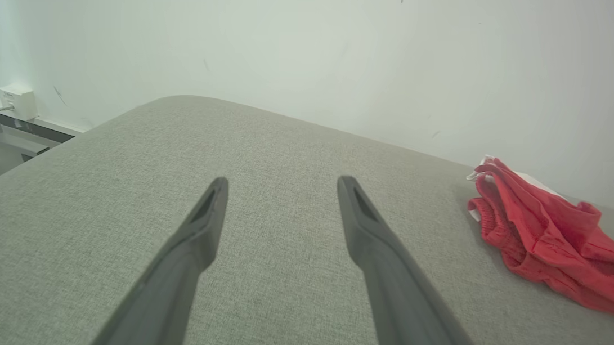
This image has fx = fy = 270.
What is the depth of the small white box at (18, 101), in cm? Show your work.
True size ≈ 11.4 cm
Endpoints: (14, 83), (23, 119)
Size in the image = √((23 - 14)² + (119 - 83)²) = 37 px
Depth = focal length · true size / size in the image = 270 · 11.4 / 37 = 83.2 cm
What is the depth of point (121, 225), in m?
0.240
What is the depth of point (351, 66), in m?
0.624
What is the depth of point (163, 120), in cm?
42.1
